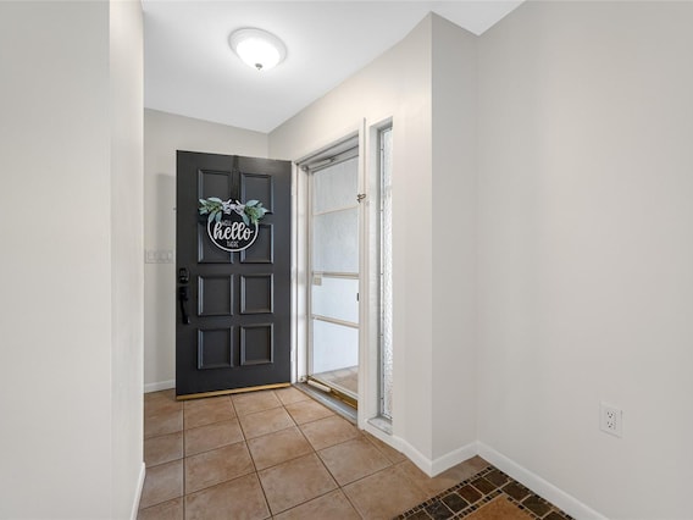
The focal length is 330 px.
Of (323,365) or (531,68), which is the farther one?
(323,365)

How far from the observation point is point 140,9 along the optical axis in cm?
177

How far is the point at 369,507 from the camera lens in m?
1.51

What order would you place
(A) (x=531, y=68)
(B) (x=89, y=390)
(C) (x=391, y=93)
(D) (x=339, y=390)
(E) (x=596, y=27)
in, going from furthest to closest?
(D) (x=339, y=390) > (C) (x=391, y=93) > (A) (x=531, y=68) > (E) (x=596, y=27) > (B) (x=89, y=390)

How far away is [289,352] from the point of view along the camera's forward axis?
306 centimetres

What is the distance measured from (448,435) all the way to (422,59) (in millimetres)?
2046

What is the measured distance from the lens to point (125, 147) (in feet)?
4.39

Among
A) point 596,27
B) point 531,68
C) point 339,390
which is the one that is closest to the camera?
point 596,27

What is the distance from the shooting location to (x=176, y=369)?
279cm

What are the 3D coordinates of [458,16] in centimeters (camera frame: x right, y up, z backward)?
(60, 130, -176)

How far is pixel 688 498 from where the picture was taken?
1.12 meters

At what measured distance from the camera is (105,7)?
3.52 feet

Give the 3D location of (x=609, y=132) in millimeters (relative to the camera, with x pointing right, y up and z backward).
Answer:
(1095, 529, -1334)

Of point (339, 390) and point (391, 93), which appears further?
point (339, 390)

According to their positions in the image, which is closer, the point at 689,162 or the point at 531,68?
the point at 689,162

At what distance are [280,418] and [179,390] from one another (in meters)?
0.94

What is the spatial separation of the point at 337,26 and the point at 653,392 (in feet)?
7.50

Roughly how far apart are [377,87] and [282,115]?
124 centimetres

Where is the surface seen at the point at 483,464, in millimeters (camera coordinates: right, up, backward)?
(762, -1129, -1810)

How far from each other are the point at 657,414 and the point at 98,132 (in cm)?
215

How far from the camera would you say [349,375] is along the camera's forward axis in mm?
2770

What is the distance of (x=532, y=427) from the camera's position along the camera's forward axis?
1.62m

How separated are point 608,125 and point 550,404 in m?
1.27
